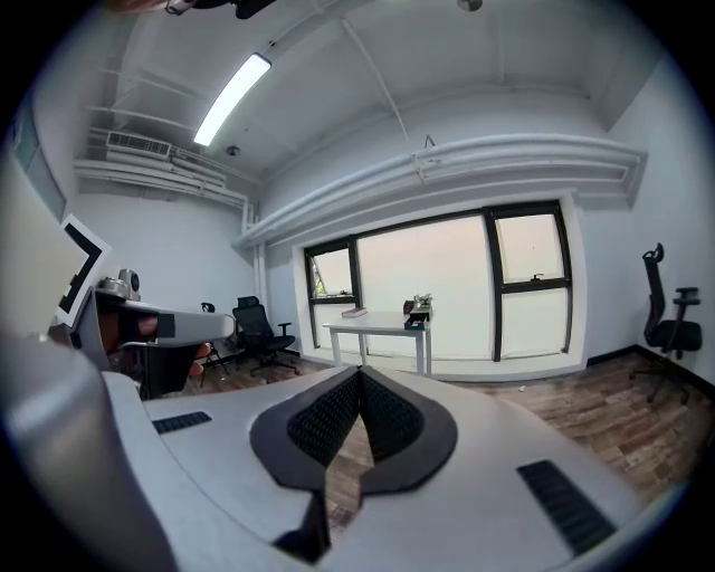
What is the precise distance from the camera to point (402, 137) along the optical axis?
148.3cm

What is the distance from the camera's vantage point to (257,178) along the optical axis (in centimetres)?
255.2

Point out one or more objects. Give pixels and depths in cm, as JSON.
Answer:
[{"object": "table", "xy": [380, 325], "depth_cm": 124.6}]

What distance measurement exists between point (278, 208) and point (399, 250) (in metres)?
1.999

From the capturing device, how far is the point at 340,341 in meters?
2.459

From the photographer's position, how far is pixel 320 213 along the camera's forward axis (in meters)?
1.932

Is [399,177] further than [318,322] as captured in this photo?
No

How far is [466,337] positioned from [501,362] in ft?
1.584

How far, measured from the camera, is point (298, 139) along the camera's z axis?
1.909 metres

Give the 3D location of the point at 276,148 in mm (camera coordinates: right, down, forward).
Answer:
(-1276, -2080, 1999)

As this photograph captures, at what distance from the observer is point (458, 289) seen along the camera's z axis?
68.45 inches

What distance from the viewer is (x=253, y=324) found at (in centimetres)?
212.2

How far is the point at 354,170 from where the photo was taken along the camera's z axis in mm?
1770

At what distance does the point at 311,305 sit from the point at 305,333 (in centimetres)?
45.5

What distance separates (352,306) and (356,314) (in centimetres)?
67.7

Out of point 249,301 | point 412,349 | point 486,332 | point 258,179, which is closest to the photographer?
point 486,332

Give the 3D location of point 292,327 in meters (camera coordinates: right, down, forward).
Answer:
(-1.078, 0.688, 2.517)

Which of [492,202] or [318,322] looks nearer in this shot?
[492,202]
